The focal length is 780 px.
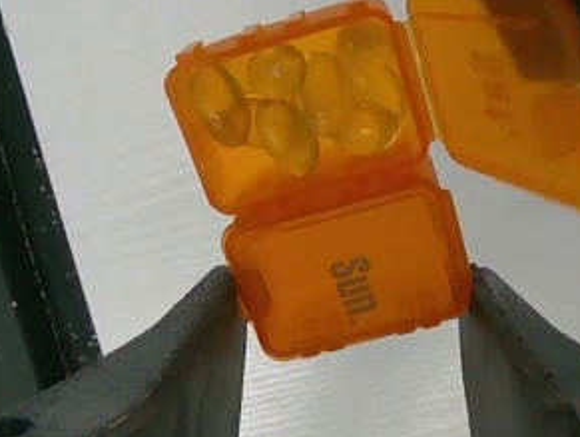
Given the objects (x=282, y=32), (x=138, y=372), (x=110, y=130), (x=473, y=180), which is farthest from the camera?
(x=110, y=130)

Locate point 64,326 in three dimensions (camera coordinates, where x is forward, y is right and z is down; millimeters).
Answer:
(347, -96, 46)

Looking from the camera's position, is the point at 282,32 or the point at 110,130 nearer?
the point at 282,32

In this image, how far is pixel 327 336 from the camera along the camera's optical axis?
0.456ft

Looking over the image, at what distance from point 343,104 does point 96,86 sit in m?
0.226

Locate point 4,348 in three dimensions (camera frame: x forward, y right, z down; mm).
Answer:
(346, -121, 55)

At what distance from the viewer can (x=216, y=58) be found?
0.422ft

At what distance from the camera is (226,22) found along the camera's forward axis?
0.320 meters

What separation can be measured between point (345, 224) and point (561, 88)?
0.044 meters

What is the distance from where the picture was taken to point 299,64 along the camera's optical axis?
0.127m

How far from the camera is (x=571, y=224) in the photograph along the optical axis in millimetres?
304

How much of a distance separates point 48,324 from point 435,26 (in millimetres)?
272

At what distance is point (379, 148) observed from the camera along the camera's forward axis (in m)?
0.130

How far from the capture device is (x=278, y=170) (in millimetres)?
132

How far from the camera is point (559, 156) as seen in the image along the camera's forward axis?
0.363 ft

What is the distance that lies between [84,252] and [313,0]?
0.142 m

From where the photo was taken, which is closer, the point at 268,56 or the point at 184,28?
the point at 268,56

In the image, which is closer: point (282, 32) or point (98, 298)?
point (282, 32)

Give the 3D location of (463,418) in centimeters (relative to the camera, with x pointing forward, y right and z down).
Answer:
(31.7, 7.2, 8.2)

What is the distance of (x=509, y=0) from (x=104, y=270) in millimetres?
266

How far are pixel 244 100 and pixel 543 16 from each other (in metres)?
0.053

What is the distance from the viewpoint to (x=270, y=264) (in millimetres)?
135

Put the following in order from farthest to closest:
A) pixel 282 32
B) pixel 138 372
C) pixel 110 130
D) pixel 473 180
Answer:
pixel 110 130, pixel 473 180, pixel 282 32, pixel 138 372
